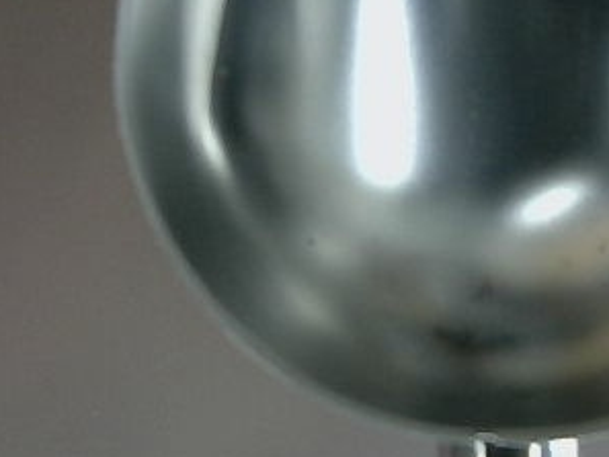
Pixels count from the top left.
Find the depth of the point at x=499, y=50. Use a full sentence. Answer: The point at x=499, y=50 lies at roughly 0.10 m from the camera.
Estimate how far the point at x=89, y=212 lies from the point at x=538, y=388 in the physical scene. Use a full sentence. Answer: The distance of the point at x=538, y=388 from the point at x=89, y=212 is about 0.30 m.
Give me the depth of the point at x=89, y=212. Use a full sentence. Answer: Measured from the camera, the point at x=89, y=212 is 0.38 m away.
